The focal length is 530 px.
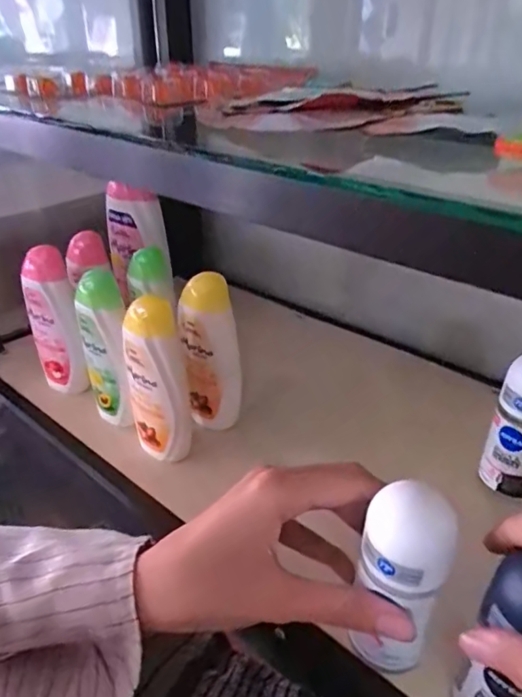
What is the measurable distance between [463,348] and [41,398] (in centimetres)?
39.1

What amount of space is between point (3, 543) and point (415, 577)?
213 millimetres

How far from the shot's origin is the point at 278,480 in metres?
0.246

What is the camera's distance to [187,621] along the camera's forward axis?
23.1cm

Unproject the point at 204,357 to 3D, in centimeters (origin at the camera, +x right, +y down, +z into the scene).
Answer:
(-4.0, 0.6, 37.5)

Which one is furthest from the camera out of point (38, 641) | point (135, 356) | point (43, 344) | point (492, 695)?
point (43, 344)

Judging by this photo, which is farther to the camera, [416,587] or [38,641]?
[38,641]

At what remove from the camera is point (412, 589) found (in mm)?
224

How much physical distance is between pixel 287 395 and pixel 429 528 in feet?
0.870

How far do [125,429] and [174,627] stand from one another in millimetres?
199

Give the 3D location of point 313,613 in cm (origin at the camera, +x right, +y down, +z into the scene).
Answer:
(2.3, 11.8, 23.5)

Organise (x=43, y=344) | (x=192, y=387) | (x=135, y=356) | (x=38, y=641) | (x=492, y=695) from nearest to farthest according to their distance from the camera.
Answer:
(x=492, y=695) → (x=38, y=641) → (x=135, y=356) → (x=192, y=387) → (x=43, y=344)

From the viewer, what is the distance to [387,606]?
0.746ft

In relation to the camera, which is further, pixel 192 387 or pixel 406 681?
pixel 192 387

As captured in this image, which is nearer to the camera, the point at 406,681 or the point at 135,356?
the point at 406,681

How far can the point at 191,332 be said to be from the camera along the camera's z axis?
374 mm

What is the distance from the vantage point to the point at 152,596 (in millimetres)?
232

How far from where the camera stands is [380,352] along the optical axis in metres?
0.479

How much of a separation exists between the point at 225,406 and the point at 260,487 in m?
0.157

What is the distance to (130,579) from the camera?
24.0 cm

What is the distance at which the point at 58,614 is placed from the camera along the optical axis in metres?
0.242

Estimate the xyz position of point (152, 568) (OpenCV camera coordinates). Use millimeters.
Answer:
(-49, 99, 238)

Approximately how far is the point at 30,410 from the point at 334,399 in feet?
0.845
